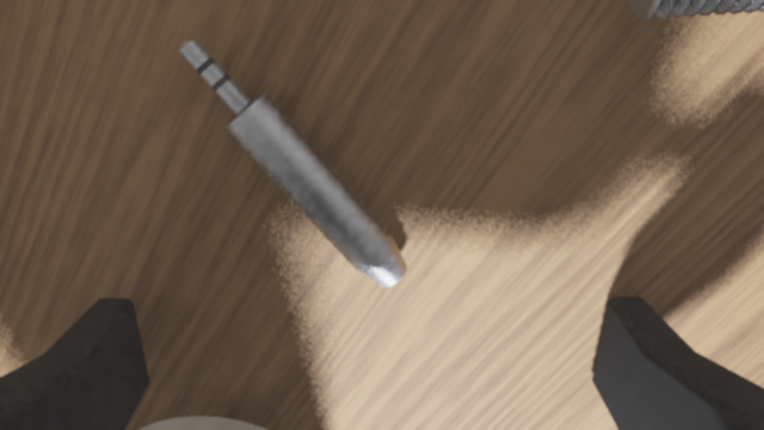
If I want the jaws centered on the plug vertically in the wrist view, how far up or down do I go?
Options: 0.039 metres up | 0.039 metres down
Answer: 0.039 metres up
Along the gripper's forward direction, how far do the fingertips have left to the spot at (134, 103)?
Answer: 0.006 metres
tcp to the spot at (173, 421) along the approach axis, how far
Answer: 0.007 metres
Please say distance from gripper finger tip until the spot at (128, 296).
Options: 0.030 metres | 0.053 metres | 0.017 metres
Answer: 0.053 metres
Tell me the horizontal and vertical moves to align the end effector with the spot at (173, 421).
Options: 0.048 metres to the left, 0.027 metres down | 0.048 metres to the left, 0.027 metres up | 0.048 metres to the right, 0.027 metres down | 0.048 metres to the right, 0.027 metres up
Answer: 0.048 metres to the left, 0.027 metres down
